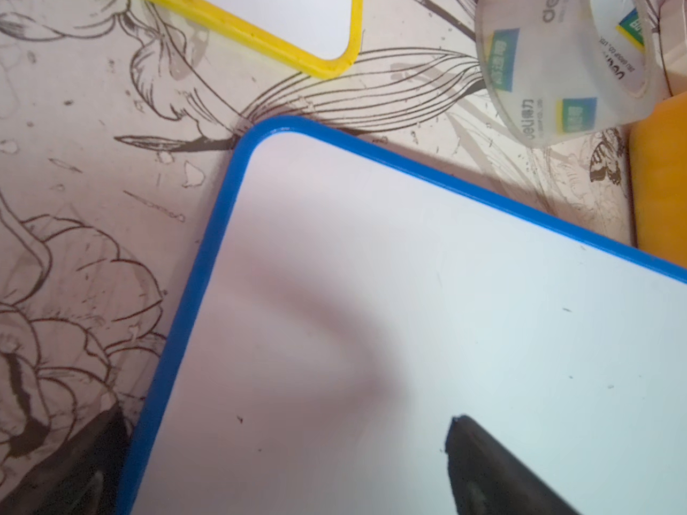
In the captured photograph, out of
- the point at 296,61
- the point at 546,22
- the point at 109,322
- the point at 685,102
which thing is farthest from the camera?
the point at 685,102

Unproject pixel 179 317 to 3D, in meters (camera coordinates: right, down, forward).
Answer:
(-0.046, 0.016, 0.096)

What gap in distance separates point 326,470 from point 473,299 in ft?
0.249

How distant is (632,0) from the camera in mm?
227

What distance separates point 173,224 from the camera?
97 millimetres

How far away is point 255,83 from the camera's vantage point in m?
0.114

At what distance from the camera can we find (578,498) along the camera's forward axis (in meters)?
0.161

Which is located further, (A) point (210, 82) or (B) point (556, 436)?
(B) point (556, 436)

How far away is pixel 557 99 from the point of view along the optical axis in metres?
0.192

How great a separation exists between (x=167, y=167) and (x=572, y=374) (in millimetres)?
165

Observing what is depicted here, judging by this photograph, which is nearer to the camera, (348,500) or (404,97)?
(348,500)

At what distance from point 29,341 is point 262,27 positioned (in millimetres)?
110

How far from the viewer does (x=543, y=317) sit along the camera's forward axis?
0.509 ft

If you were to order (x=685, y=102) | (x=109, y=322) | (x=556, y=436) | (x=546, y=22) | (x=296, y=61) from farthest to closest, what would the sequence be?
(x=685, y=102)
(x=546, y=22)
(x=556, y=436)
(x=296, y=61)
(x=109, y=322)

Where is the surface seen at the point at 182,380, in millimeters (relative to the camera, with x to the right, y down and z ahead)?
(-44, 31, 95)

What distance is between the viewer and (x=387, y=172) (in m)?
0.134

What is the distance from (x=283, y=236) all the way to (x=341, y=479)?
75 mm

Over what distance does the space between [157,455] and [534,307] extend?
5.48 inches

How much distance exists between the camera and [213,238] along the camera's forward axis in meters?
0.102

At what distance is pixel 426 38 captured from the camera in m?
0.170

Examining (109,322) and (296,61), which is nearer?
(109,322)

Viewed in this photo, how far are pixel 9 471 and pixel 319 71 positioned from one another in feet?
0.453

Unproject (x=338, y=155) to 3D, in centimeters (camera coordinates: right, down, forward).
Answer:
(-0.3, -3.4, 12.6)
